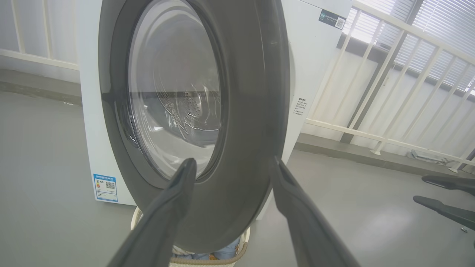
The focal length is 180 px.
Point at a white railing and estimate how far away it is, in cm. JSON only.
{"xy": [385, 138], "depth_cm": 167.1}
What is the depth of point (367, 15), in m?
1.233
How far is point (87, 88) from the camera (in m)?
0.437
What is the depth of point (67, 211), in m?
0.564
